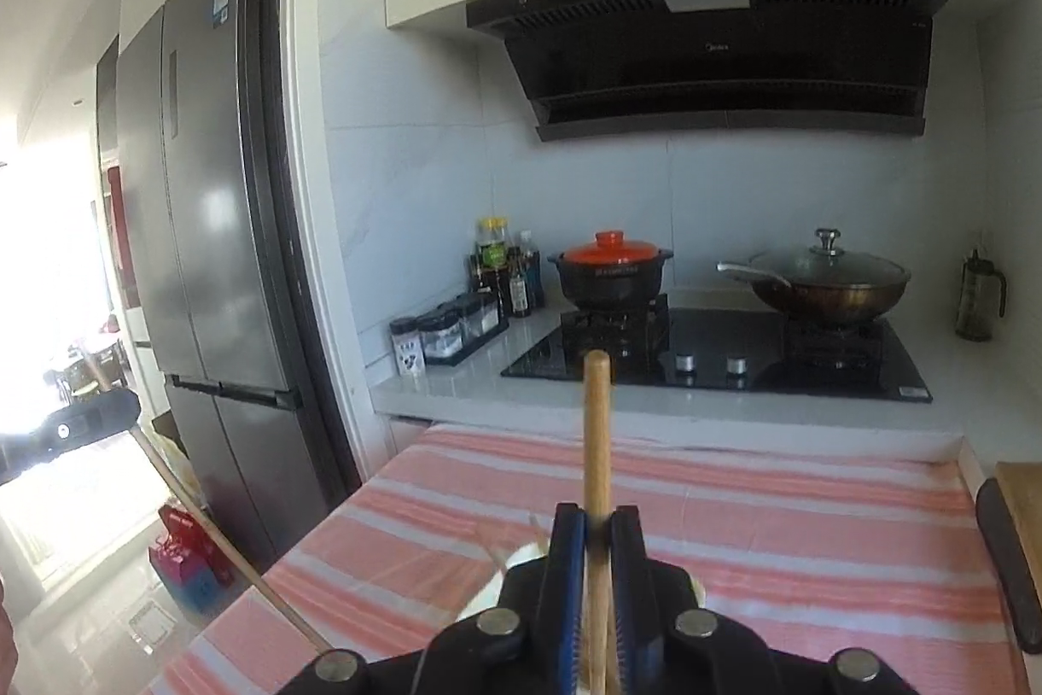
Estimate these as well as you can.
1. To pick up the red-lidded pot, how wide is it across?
0.204 meters
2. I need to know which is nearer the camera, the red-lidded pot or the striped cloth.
the striped cloth
